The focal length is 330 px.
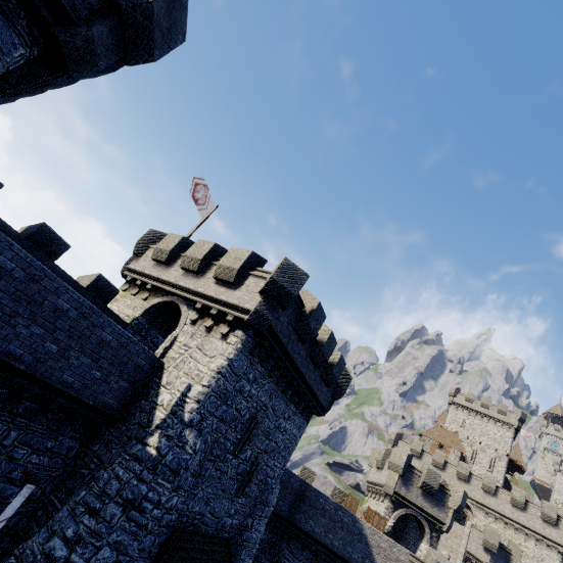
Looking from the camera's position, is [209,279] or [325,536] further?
[325,536]

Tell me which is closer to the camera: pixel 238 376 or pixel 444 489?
pixel 238 376

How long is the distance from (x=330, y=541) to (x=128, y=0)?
28.1m

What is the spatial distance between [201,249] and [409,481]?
26294 millimetres

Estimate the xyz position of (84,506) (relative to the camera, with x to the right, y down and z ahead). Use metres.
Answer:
(-6.26, 7.16, 10.25)

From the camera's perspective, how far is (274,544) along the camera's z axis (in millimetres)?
21450

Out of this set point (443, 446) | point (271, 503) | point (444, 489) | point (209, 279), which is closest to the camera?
point (209, 279)

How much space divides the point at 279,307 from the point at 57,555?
10213mm

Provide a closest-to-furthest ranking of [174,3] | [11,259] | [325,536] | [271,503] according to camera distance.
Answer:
[174,3] → [11,259] → [271,503] → [325,536]

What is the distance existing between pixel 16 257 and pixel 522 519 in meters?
53.4

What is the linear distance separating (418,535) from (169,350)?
28.2m

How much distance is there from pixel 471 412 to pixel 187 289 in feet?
199

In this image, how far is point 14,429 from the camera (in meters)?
10.2

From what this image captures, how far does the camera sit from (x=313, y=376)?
17.6 m

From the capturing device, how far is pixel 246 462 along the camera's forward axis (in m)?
15.1

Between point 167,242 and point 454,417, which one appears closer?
point 167,242

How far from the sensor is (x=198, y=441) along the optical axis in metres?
11.6

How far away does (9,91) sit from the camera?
29.5 feet

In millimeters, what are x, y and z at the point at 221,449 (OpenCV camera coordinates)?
(-2494, 6958, 13335)

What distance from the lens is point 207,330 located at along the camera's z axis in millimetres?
14085

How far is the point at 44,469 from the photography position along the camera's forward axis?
11.1 meters

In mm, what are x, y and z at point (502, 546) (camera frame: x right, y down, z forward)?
(23698, 28498, 33897)

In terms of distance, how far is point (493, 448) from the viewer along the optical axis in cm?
5247
